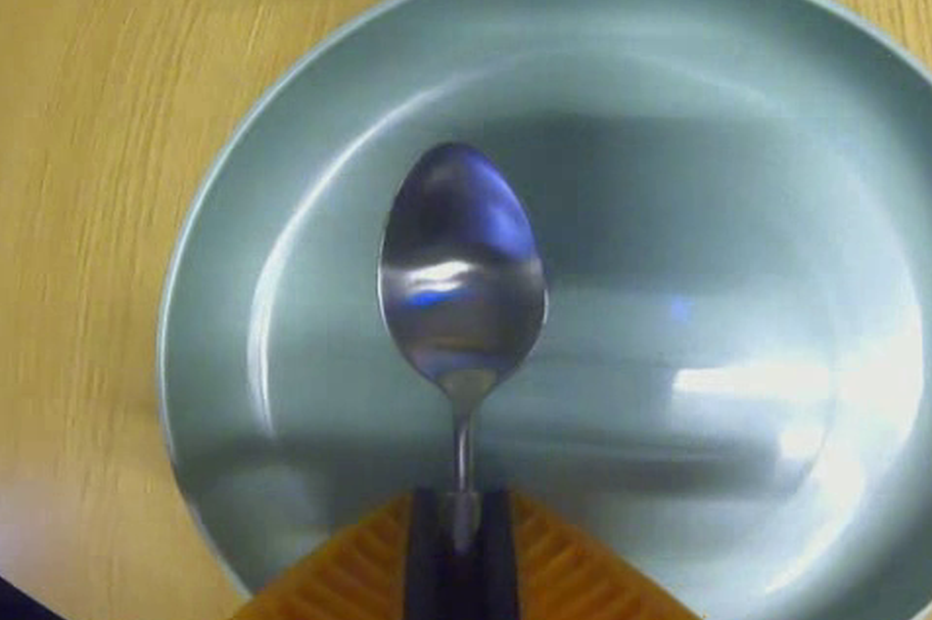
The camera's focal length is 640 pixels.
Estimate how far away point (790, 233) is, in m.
0.131
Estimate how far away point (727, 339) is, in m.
0.134
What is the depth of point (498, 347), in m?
0.135
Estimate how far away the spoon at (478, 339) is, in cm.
14.0
